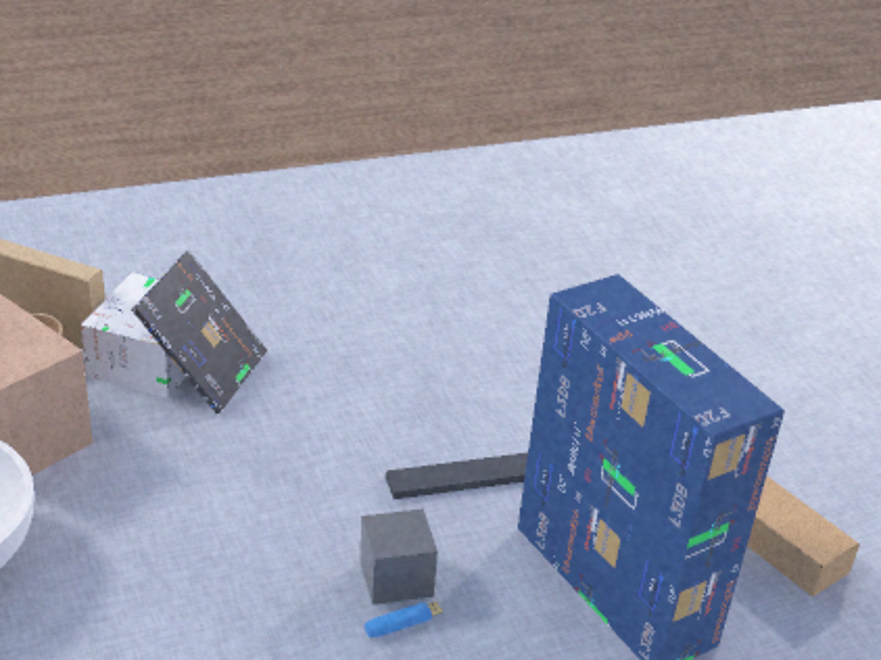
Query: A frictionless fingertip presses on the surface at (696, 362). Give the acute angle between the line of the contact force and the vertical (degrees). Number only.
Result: 0
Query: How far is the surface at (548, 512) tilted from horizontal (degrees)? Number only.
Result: 90
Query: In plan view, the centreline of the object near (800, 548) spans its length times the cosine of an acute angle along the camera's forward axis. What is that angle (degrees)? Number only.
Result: 41
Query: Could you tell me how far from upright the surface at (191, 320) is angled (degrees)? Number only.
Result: 40
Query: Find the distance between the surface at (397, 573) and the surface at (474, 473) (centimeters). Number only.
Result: 11.3
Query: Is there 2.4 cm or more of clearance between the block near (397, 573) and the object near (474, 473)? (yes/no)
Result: yes
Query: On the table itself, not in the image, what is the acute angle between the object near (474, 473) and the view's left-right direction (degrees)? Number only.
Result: 16
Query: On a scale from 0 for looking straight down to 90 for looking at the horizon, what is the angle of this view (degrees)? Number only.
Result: 55
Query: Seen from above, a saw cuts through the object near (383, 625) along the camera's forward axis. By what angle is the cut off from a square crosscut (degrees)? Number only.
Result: 27
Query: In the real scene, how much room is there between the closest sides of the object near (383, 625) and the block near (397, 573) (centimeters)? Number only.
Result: 0.8
